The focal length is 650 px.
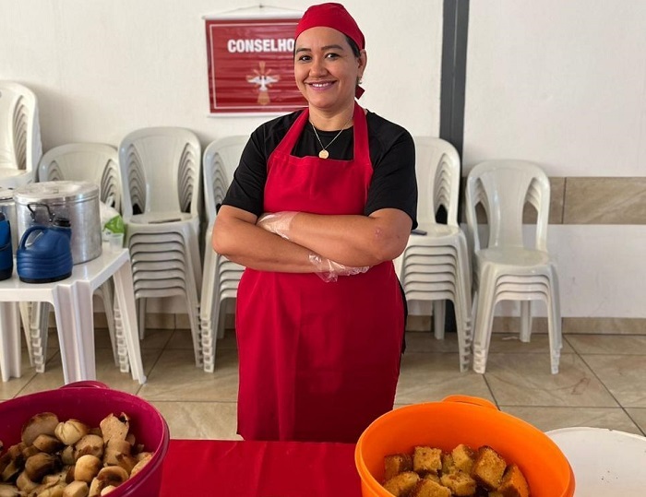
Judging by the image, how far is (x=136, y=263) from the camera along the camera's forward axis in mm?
3535

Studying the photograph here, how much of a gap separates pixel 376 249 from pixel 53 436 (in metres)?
0.87

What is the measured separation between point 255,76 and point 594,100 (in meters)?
1.99

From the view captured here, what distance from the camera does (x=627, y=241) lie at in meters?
3.91

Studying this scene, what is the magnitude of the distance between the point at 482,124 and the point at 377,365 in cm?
242

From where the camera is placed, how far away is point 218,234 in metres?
1.75

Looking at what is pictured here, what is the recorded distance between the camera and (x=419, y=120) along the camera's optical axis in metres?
3.85

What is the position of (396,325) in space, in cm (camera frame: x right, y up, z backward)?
(21, -22, -183)

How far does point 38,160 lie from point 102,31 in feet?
2.80

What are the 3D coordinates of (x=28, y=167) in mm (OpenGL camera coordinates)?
(-1720, 474, -3773)

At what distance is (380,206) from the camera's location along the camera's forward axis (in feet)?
5.38

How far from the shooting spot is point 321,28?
1.62m

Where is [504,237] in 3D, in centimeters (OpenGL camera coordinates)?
(108, 7, -386)

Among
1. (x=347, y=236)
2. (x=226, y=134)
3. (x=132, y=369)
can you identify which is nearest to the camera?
(x=347, y=236)

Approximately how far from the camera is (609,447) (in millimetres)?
1151

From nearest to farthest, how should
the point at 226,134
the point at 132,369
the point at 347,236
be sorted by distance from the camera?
the point at 347,236 → the point at 132,369 → the point at 226,134

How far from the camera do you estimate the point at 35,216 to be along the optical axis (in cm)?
247

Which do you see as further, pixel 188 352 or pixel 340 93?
pixel 188 352

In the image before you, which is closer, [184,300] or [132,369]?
[132,369]

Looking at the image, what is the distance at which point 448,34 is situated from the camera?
12.2ft

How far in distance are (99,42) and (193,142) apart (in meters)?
0.80

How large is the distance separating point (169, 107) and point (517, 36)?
6.81ft

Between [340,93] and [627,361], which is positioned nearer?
[340,93]
